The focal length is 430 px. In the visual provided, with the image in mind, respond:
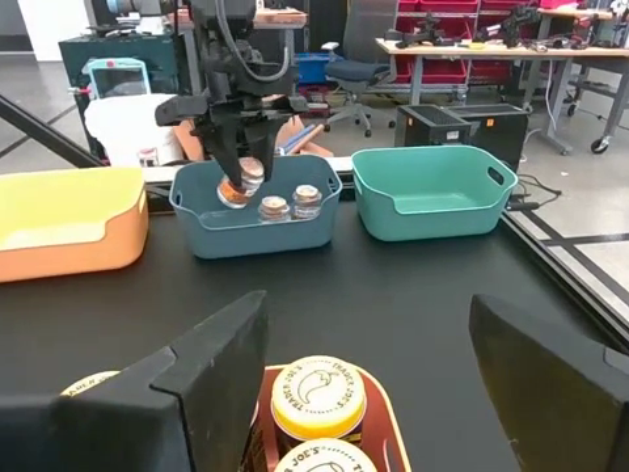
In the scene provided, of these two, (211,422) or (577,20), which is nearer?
(211,422)

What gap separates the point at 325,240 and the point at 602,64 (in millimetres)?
3745

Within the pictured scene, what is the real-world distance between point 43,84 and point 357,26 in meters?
3.304

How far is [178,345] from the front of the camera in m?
0.075

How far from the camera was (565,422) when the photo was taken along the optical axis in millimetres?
68

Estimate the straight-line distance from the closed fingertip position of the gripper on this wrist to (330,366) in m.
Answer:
0.138

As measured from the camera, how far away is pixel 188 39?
2.470m

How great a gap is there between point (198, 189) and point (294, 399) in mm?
424

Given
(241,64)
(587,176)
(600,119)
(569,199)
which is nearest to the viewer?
(241,64)

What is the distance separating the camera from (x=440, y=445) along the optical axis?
0.309m

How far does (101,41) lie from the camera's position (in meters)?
2.338

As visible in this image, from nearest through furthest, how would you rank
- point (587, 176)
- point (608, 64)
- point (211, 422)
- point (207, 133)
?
1. point (211, 422)
2. point (207, 133)
3. point (587, 176)
4. point (608, 64)

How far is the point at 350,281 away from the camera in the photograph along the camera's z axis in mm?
485

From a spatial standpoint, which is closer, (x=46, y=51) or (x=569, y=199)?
(x=569, y=199)

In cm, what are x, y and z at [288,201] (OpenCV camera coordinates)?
(-3.6, -4.9, 60.7)

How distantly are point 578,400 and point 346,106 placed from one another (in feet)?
12.775

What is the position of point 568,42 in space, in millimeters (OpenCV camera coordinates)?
(2009, -1531, 3254)

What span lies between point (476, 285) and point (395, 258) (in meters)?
0.101

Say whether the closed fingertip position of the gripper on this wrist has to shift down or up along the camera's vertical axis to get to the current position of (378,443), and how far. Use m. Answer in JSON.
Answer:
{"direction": "down", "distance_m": 0.105}

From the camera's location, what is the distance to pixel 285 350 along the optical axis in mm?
395

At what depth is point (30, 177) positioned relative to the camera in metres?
0.550

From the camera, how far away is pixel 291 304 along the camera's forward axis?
17.74 inches

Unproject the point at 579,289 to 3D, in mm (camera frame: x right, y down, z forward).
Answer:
(283, 57, 438)

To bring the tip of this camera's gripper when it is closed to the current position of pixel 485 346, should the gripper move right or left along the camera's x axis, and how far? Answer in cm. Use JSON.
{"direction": "right", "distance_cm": 2.4}

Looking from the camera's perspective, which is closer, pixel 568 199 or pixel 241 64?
pixel 241 64

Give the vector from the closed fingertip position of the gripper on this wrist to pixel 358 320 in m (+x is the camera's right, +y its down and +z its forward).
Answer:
(0.030, 0.067, 0.320)

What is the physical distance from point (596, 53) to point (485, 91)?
132.6 cm
